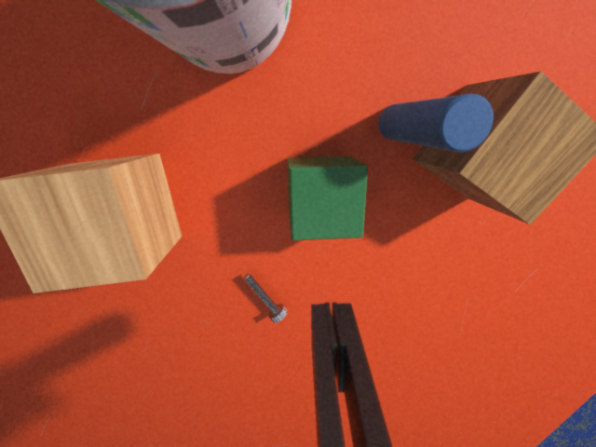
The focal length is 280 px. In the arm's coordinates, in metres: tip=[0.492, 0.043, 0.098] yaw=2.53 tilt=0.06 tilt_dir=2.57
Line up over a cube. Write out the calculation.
Cube: at (326, 197)
Where the gripper would land: (305, 224)
Error right in the picture ≈ 0.008 m
Error up in the picture ≈ 0.030 m
Picture right, in the arm's axes = (cos(yaw), sin(yaw)) = (cos(2.53), sin(2.53)) = (-0.819, 0.574)
Picture up, in the arm's axes = (-sin(yaw), cos(yaw)) = (-0.574, -0.819)
Move = error right · picture right + error up · picture up = 0.008 · (-0.819, 0.574) + 0.030 · (-0.574, -0.819) = (-0.024, -0.020) m
Target = tip + move = (0.492, 0.043) + (-0.024, -0.020) = (0.468, 0.023) m
Length of the move = √((-0.024)² + (-0.020)²) = 0.031 m
Already lined up (within 0.02 m)? 0.031 ≥ 0.02, so no
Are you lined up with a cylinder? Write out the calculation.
Cylinder: at (439, 122)
Where the gripper would land: (305, 224)
Error right in the picture ≈ 0.047 m
Error up in the picture ≈ 0.069 m
Picture right, in the arm's axes = (cos(yaw), sin(yaw)) = (cos(2.53), sin(2.53)) = (-0.819, 0.574)
Picture up, in the arm's axes = (-sin(yaw), cos(yaw)) = (-0.574, -0.819)
Move = error right · picture right + error up · picture up = 0.047 · (-0.819, 0.574) + 0.069 · (-0.574, -0.819) = (-0.078, -0.030) m
Target = tip + move = (0.492, 0.043) + (-0.078, -0.030) = (0.414, 0.013) m
Length of the move = √((-0.078)² + (-0.030)²) = 0.084 m
Lined up (within 0.02 m)? 0.084 ≥ 0.02, so no
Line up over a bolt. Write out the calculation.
Bolt: at (275, 309)
Where the gripper would land: (305, 224)
Error right in the picture ≈ -0.025 m
Error up in the picture ≈ -0.064 m
Picture right, in the arm's axes = (cos(yaw), sin(yaw)) = (cos(2.53), sin(2.53)) = (-0.819, 0.574)
Picture up, in the arm's axes = (-sin(yaw), cos(yaw)) = (-0.574, -0.819)
Move = error right · picture right + error up · picture up = -0.025 · (-0.819, 0.574) + (-0.064) · (-0.574, -0.819) = (0.057, 0.038) m
Target = tip + move = (0.492, 0.043) + (0.057, 0.038) = (0.549, 0.081) m
Length of the move = √(0.057² + 0.038²) = 0.069 m
Already lined up (within 0.02 m)? 0.069 ≥ 0.02, so no
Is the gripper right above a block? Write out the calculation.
Block: at (88, 222)
Where the gripper would land: (305, 224)
Error right in the picture ≈ -0.107 m
Error up in the picture ≈ 0.029 m
Picture right, in the arm's axes = (cos(yaw), sin(yaw)) = (cos(2.53), sin(2.53)) = (-0.819, 0.574)
Picture up, in the arm's axes = (-sin(yaw), cos(yaw)) = (-0.574, -0.819)
Move = error right · picture right + error up · picture up = -0.107 · (-0.819, 0.574) + 0.029 · (-0.574, -0.819) = (0.071, -0.085) m
Target = tip + move = (0.492, 0.043) + (0.071, -0.085) = (0.563, -0.042) m
Length of the move = √(0.071² + (-0.085)²) = 0.111 m
Lined up (within 0.02 m)? 0.111 ≥ 0.02, so no
